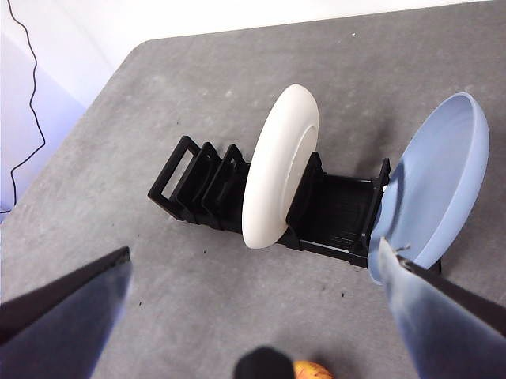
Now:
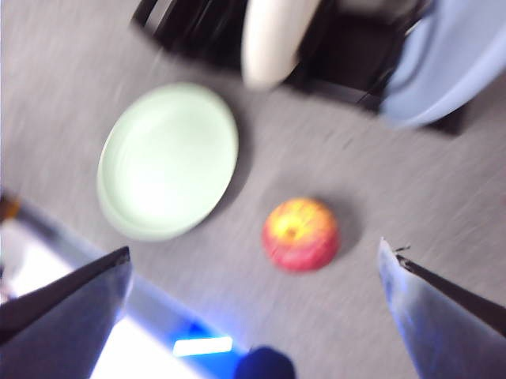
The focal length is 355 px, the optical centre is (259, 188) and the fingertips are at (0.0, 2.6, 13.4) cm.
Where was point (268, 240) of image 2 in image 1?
out of view
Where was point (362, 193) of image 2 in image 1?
[361, 348]
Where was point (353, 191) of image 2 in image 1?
[352, 346]
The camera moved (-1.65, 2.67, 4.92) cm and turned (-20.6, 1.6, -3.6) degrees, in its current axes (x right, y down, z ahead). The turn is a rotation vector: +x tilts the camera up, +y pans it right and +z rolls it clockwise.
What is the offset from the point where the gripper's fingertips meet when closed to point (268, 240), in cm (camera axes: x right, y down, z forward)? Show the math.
Same point in image 1: out of view, so can't triangulate
Depth ≈ 33.7 cm
Right of the camera = (x - centre x) * depth / focal length = (268 - 259) * 33.7 / 355 = 0.9 cm
Down from the camera = (y - centre y) * depth / focal length = (240 - 188) * 33.7 / 355 = 4.9 cm
From the fingertips = (right, down, depth) - fingertips = (0.9, 4.9, 33.7) - (0.0, 2.6, 13.4) = (0.9, 2.3, 20.3) cm
Between the fingers? no
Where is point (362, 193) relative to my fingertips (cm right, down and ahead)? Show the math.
Same point in image 1: (361, 348)
Lens distortion: small
With the camera's turn undone = (361, 348) rotated by (20.6, -1.6, 3.6) degrees = (336, 215)
Disparity in x = 336 - 362 = -26 px
Pixels from centre = 336 - 259 = 77 px
Depth = (focal length * move right - pixels from centre * move ahead) / disparity = (355 * (-1.65) - 77 * 4.92) / (-26) = (-585.75 - 378.84) / (-26) = -964.59 / (-26) = 37.1 cm
Right of the camera = (x - centre x) * depth / focal length = (362 - 259) * 37.1 / 355 = 10.8 cm
Down from the camera = (y - centre y) * depth / focal length = (193 - 188) * 37.1 / 355 = 0.5 cm
From the fingertips = (right, down, depth) - fingertips = (10.8, 0.5, 37.1) - (0.0, 2.6, 13.4) = (10.8, -2.1, 23.7) cm
Between the fingers? no
